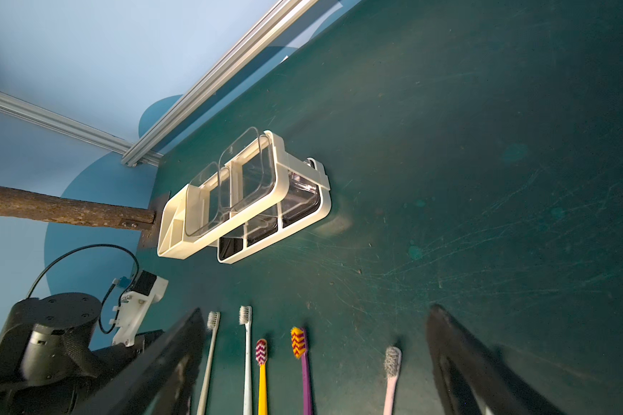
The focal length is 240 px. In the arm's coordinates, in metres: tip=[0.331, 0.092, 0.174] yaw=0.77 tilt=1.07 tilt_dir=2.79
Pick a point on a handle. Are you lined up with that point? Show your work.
Handle: at (262, 384)
Spot straight below the gripper: (428, 317)
Gap right in the picture ≈ -0.203 m
Gap up in the picture ≈ -0.072 m
Picture right, in the arm's axes = (cos(yaw), sin(yaw)) = (cos(0.77), sin(0.77)) = (0.718, 0.696)
Picture up, in the arm's axes = (-sin(yaw), cos(yaw)) = (-0.696, 0.718)
Move = gap right * picture right + gap up * picture up = -0.203 * (0.718, 0.696) + (-0.072) * (-0.696, 0.718) = (-0.096, -0.193) m
Goal = tip + move = (0.331, 0.092) + (-0.096, -0.193) = (0.235, -0.101) m
Length of the move = sqrt((-0.096)^2 + (-0.193)^2) = 0.216 m
Lined up (within 0.02 m)? 0.216 >= 0.02, so no
